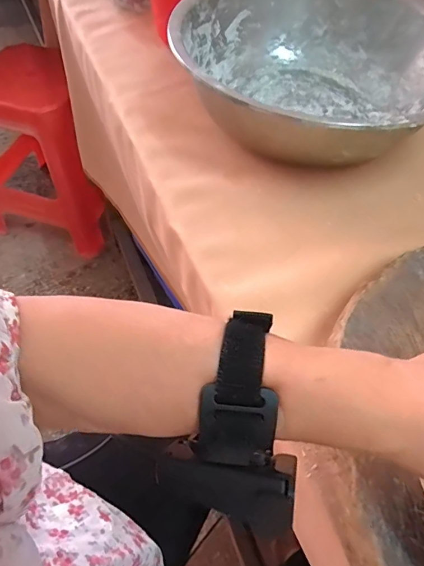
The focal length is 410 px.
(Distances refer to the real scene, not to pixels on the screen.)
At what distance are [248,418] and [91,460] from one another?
0.286 meters

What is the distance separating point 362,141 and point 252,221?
143 millimetres

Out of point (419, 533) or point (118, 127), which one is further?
point (118, 127)

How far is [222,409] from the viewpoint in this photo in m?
0.191

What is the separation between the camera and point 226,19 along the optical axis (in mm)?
541

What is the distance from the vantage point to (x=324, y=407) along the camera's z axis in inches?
7.44

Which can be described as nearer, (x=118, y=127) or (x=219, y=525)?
(x=118, y=127)

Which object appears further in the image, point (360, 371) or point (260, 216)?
point (260, 216)

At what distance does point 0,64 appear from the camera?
95.3 centimetres

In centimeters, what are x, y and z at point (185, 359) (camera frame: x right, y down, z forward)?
(-1.3, 3.6, 19.8)

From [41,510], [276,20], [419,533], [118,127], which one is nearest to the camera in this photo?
[419,533]

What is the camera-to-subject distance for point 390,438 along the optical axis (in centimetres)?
18.7

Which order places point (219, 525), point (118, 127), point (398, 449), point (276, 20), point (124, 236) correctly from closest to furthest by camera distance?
point (398, 449) < point (118, 127) < point (276, 20) < point (219, 525) < point (124, 236)

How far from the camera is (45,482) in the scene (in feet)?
1.205

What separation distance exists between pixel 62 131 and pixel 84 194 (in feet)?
0.682

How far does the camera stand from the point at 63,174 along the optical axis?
1.099m

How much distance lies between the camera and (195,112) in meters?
0.522

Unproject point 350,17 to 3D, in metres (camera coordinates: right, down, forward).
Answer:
(0.197, -0.378, 0.555)

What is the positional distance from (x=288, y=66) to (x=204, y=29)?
147 mm

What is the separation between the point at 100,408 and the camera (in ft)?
0.647

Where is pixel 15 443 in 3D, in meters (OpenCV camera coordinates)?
(-0.080, 0.064, 0.168)

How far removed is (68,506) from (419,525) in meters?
0.265

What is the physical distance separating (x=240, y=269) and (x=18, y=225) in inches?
42.40
